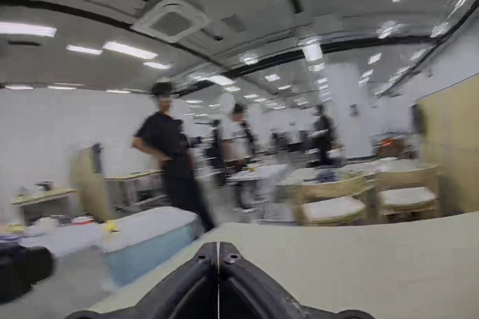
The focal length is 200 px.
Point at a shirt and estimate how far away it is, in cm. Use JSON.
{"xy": [159, 132], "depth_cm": 154.4}
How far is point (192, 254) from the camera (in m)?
0.977
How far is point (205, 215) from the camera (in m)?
1.731
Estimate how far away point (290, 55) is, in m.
5.574
